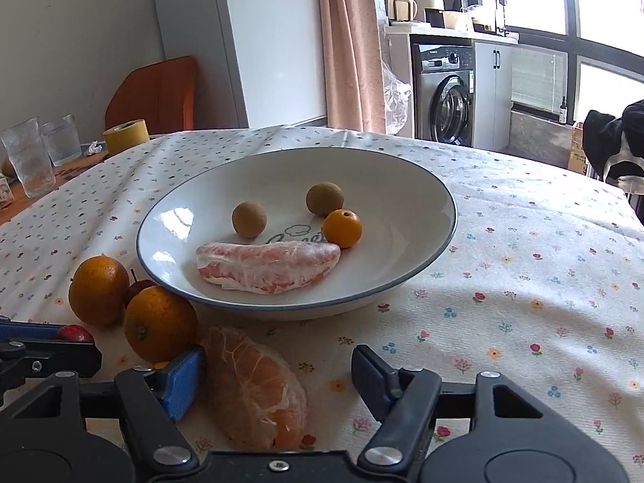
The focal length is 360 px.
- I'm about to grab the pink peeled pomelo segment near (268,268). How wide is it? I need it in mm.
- about 29 mm
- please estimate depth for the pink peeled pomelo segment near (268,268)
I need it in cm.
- about 19.8 cm
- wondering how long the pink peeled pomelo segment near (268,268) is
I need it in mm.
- about 82 mm
